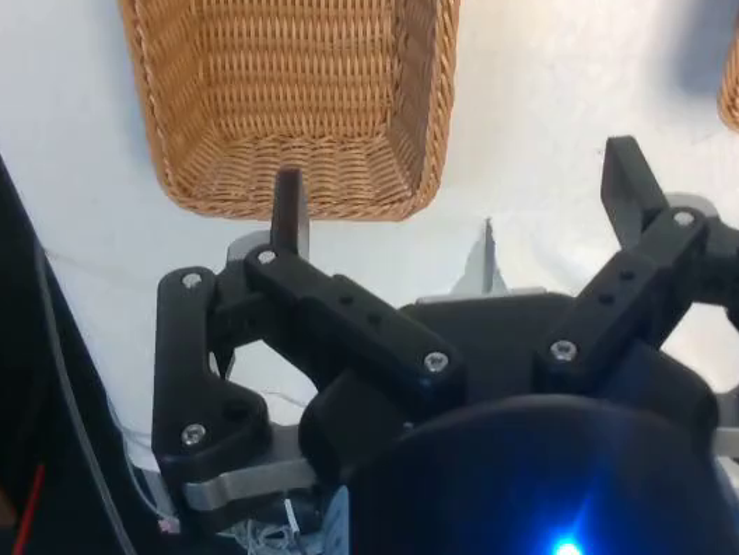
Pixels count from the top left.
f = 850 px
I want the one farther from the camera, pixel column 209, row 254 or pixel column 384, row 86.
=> Pixel column 209, row 254
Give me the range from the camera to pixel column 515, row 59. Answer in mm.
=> Approximately 597 millimeters
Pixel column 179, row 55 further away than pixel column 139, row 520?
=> No
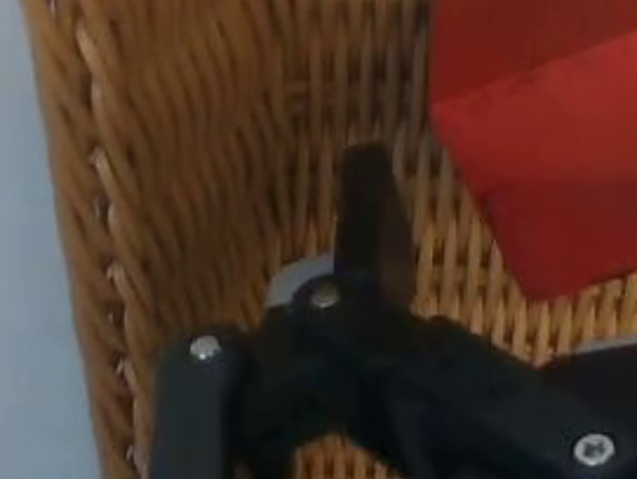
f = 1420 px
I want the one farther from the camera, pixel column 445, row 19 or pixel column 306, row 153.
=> Pixel column 306, row 153
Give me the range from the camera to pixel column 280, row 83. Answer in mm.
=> Approximately 304 millimeters
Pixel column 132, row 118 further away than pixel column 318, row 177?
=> No
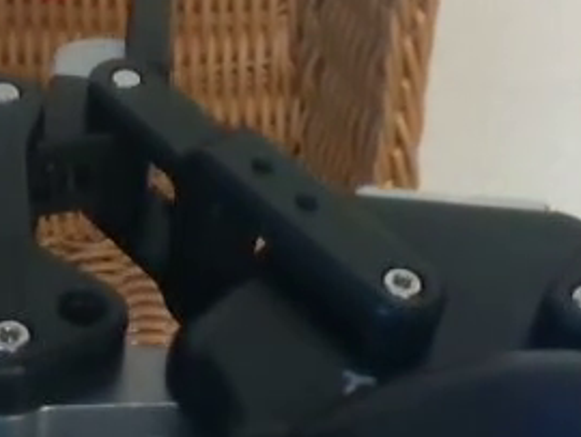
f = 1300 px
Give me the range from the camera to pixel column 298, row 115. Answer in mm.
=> Approximately 452 millimeters
